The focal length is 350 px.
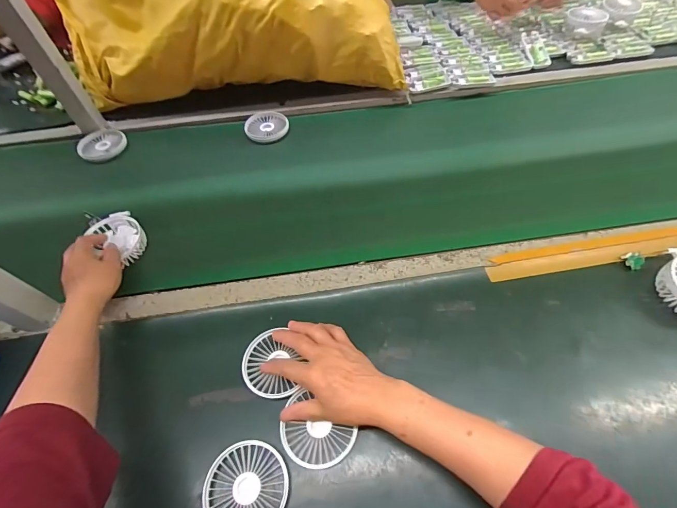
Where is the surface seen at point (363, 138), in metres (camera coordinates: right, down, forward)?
(0.053, -0.238, 0.715)

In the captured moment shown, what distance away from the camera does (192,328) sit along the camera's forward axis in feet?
1.504

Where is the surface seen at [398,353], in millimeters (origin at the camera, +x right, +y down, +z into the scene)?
(78, 129, 443)

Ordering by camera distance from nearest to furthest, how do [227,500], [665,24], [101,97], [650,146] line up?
[227,500] → [650,146] → [101,97] → [665,24]

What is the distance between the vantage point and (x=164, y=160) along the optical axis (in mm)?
645

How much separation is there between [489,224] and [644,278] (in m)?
0.270

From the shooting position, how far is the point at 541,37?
30.65 inches

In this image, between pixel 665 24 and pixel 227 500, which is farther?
pixel 665 24

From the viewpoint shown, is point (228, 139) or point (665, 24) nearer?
point (228, 139)

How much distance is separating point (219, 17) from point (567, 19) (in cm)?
77.4

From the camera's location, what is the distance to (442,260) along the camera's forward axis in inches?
20.10

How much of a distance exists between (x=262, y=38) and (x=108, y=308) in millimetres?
537

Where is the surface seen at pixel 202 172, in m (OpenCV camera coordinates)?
(-0.258, -0.155, 0.664)

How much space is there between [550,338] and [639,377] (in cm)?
10.3

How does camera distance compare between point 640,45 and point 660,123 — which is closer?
point 660,123

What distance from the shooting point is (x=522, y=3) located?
741 millimetres

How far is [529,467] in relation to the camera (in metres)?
0.306

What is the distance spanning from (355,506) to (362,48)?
747 mm

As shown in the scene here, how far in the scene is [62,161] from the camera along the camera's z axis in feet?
2.743

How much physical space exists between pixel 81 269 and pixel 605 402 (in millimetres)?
657

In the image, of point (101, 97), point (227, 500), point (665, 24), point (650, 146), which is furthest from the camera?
point (665, 24)

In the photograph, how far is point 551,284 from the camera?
47.0 cm

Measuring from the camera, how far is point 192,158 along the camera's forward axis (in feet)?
2.138
